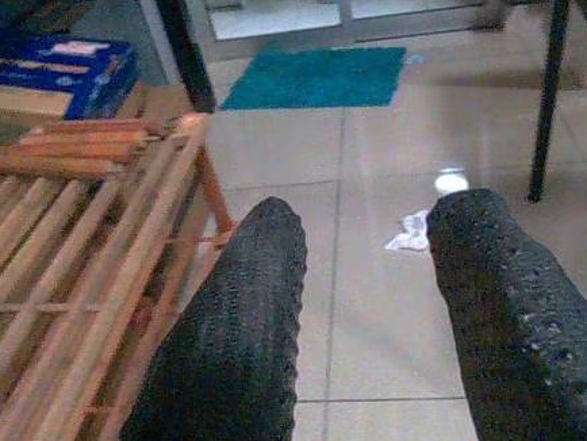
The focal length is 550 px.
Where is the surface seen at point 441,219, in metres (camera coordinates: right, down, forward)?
(0.027, 0.000, 0.098)

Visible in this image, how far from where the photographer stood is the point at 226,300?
72 mm

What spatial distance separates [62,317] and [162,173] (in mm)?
204

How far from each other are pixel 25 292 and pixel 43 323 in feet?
0.197

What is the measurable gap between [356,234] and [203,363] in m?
1.043

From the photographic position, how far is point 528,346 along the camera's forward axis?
6.2 cm

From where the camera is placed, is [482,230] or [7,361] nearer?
[482,230]

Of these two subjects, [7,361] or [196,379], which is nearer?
[196,379]

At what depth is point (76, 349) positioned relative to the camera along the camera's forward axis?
0.477 meters

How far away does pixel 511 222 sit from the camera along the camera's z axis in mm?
88

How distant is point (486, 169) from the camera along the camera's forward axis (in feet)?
3.779

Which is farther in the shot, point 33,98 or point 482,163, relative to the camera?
point 482,163

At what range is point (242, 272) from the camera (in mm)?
76

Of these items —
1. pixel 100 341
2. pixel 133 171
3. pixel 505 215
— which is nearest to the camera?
pixel 505 215

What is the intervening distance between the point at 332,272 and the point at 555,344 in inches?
38.71

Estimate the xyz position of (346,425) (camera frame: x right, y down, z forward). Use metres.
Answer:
(0.077, 0.292, 0.806)

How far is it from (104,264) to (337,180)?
2.507ft

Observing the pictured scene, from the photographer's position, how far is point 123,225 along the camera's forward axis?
0.568m

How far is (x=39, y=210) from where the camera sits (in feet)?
2.095

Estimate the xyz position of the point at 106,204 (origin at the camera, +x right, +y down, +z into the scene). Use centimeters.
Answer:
(-20.4, -1.8, 61.3)

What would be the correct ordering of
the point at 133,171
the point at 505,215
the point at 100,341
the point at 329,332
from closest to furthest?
the point at 505,215 < the point at 100,341 < the point at 133,171 < the point at 329,332

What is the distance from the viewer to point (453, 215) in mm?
92

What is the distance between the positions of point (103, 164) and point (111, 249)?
12.8cm
